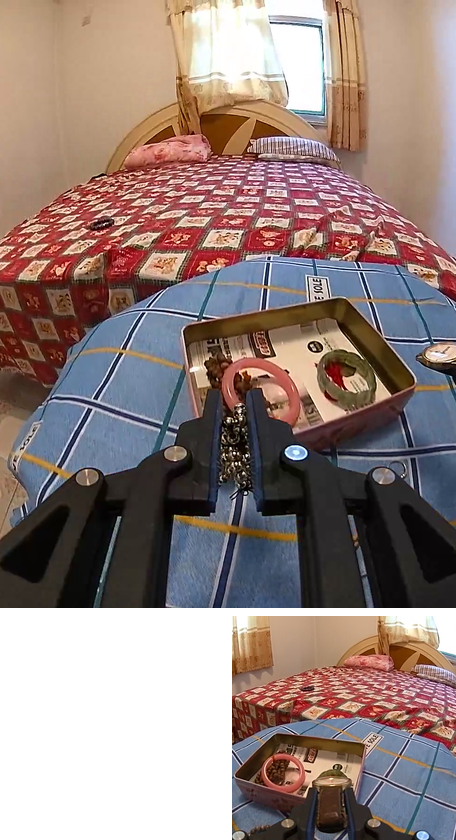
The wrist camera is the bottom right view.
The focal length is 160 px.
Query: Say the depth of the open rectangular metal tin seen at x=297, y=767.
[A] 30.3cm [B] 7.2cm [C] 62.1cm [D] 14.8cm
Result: [A] 30.3cm
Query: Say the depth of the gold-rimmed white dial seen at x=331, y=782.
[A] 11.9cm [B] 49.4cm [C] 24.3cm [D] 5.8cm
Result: [A] 11.9cm
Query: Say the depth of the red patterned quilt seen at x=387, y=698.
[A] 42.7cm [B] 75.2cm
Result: [B] 75.2cm
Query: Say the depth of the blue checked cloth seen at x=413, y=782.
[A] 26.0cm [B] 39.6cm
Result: [A] 26.0cm
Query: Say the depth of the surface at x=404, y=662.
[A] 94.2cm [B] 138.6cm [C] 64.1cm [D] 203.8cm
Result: [D] 203.8cm
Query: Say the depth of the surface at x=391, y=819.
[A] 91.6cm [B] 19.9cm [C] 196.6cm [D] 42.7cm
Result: [B] 19.9cm
